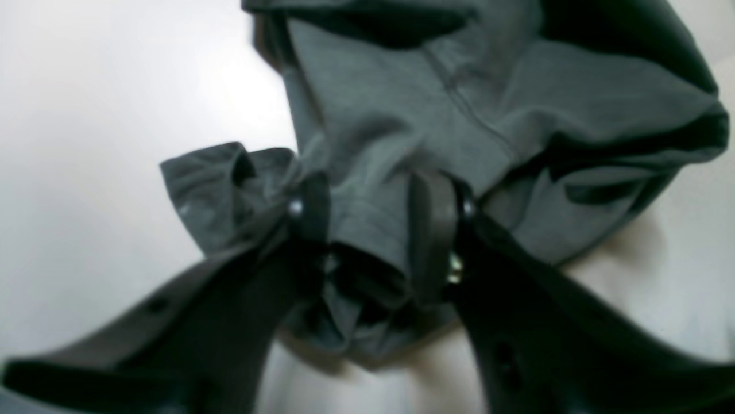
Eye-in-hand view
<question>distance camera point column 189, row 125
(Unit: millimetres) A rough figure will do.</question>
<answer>~150 mm</answer>
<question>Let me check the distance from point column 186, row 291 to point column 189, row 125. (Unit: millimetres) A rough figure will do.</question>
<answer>~118 mm</answer>
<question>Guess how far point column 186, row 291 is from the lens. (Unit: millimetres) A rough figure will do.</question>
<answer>~61 mm</answer>
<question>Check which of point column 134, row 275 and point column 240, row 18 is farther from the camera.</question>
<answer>point column 240, row 18</answer>
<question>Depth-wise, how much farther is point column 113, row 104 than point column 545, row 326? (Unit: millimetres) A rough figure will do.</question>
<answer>~81 mm</answer>
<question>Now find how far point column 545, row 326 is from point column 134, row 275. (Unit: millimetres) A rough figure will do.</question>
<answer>~161 mm</answer>
